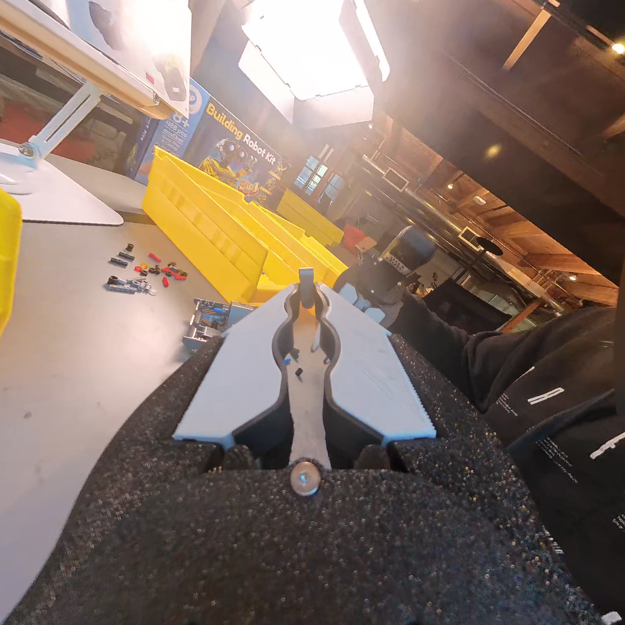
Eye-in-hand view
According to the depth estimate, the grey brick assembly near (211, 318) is 30.5 cm from the camera.
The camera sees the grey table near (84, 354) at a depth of 19.1 cm.
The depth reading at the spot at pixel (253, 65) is 58.9 cm.
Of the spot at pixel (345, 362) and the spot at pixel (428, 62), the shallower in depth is the spot at pixel (345, 362).
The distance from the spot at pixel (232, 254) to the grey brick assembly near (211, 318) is 10.4 cm.
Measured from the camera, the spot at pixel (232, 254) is 36.2 cm away.
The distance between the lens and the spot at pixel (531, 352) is 37.7 cm.
